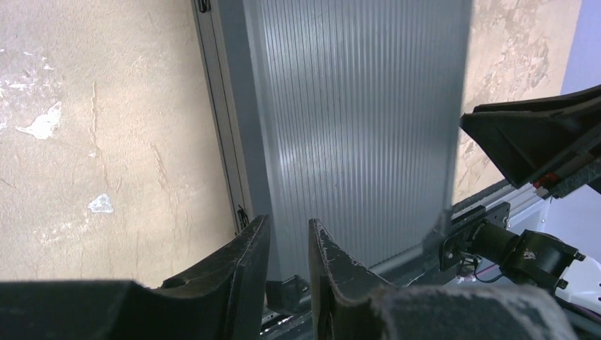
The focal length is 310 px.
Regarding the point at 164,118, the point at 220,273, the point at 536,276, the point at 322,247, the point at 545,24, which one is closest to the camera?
the point at 220,273

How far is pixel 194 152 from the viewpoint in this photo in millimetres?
269

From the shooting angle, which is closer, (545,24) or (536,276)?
(536,276)

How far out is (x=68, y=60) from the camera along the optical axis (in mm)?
207

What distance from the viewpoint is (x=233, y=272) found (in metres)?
0.080

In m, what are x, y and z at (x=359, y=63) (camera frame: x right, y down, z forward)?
(0.039, -0.075, 0.213)

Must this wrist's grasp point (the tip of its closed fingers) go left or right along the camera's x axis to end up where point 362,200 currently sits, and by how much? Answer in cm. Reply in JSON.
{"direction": "right", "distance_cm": 5.5}

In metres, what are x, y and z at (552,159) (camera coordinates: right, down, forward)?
(0.191, -0.009, 0.233)

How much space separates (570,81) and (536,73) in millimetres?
147

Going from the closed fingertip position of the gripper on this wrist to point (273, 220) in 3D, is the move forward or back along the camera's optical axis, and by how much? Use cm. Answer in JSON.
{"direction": "forward", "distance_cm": 6.4}

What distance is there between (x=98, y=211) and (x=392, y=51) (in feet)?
0.859

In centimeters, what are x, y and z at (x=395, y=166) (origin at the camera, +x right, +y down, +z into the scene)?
(7.8, -0.4, 26.3)

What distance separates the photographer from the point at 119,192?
24.8 centimetres

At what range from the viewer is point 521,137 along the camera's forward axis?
253 millimetres

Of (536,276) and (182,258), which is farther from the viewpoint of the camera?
(536,276)

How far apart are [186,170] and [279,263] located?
0.390 ft

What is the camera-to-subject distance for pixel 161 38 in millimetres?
230

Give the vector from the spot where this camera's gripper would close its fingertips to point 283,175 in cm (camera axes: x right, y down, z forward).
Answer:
(-0.6, -2.2, 5.7)

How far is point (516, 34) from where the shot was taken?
0.461 meters

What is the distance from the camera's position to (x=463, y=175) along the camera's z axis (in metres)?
0.506

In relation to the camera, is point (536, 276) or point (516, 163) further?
point (536, 276)

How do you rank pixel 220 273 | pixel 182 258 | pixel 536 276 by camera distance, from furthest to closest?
1. pixel 536 276
2. pixel 182 258
3. pixel 220 273

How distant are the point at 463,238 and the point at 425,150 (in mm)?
345

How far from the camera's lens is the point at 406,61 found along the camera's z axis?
23.5 cm

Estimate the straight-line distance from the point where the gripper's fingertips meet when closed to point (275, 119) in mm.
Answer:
70

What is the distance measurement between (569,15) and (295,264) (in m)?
0.645

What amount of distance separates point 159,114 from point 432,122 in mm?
233
